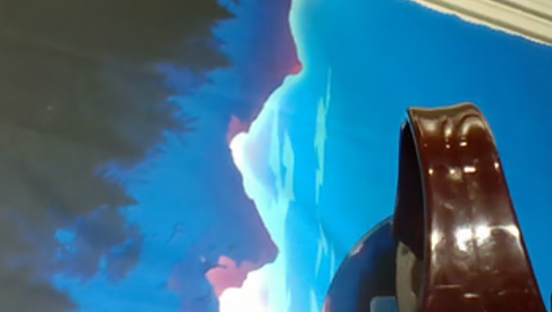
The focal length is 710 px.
- Between the spot at (536, 7) and the spot at (174, 89), which is at greater depth?
- The spot at (536, 7) lies farther out.
- Where along the depth axis is the spot at (21, 214), counting from the camera in metres? Round it.
- 0.58 m.
- Is the spot at (358, 10) more remote from the camera than the spot at (3, 160)?
- Yes.
- From the camera, how far is the spot at (252, 57) in metres? Round it.
- 0.74 m from the camera.
